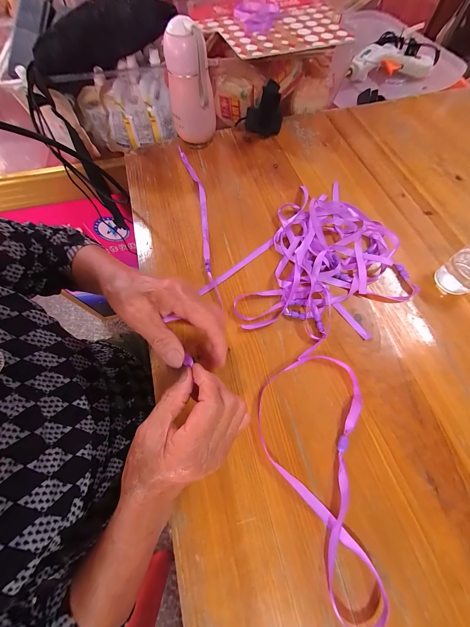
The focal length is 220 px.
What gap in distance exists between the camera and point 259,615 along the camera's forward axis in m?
0.193

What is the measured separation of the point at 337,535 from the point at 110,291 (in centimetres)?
30.8

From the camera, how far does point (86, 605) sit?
18.0cm

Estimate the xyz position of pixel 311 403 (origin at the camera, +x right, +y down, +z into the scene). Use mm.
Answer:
(87, 104, 256)

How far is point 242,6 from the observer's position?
1.476 ft

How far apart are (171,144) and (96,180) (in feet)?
0.594

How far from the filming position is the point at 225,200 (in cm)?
38.3

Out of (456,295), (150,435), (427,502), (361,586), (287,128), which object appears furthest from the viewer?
(287,128)

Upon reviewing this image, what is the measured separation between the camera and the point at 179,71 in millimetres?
343

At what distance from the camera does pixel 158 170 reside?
1.397 feet

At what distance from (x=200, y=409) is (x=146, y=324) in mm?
83

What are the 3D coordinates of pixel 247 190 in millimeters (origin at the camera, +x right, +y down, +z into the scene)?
(22, -216, 392)

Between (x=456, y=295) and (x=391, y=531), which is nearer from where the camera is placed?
(x=391, y=531)

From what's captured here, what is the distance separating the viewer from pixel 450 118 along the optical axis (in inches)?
17.94

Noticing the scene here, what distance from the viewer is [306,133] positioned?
44.4 cm

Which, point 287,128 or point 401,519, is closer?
point 401,519

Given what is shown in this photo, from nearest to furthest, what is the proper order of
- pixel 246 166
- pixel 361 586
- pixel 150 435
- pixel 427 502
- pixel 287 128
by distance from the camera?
pixel 150 435, pixel 361 586, pixel 427 502, pixel 246 166, pixel 287 128

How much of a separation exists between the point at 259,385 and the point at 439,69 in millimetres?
957

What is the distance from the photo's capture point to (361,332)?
0.287 m

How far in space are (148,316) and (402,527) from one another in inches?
12.07

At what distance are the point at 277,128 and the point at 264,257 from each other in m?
0.304

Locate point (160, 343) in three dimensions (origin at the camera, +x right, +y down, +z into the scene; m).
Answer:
(-0.066, 0.027, 0.198)

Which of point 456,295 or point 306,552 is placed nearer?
point 306,552
